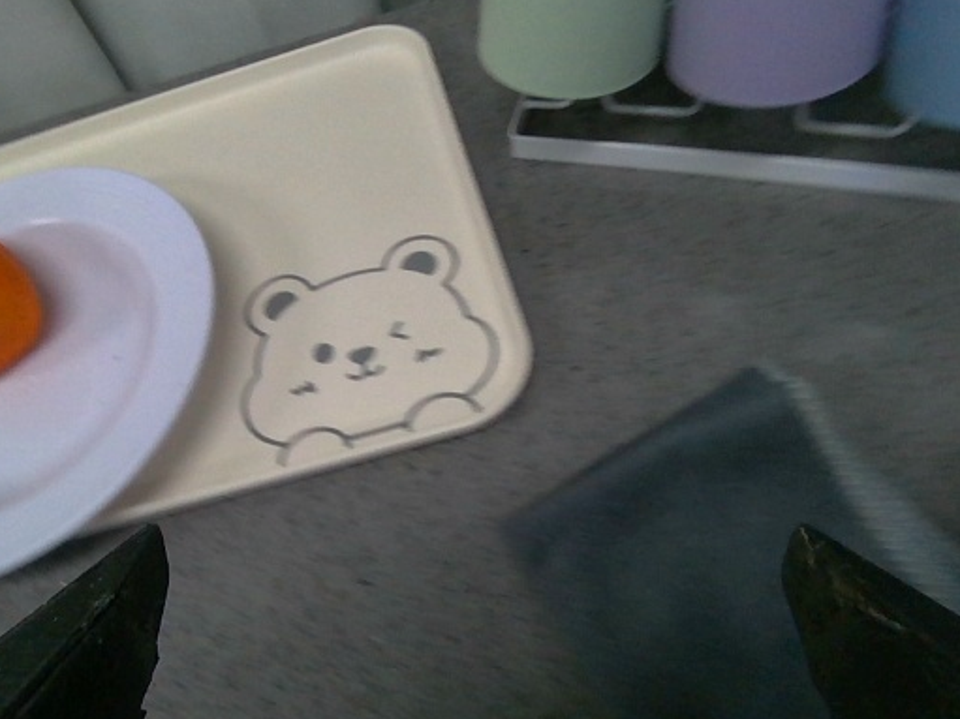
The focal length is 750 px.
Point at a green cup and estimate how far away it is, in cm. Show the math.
Position in the image: (573, 2)
Edges: (482, 1), (666, 11)
Apparent size = sqrt((666 - 482)**2 + (11 - 1)**2) = 184 px
Physical size ~ 7.4 cm
Distance from the camera = focal length * physical size / apparent size = 750 * 7.4 / 184 = 30.2 cm
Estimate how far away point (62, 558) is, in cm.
32.0
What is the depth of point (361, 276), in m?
0.358
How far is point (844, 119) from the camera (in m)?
0.336
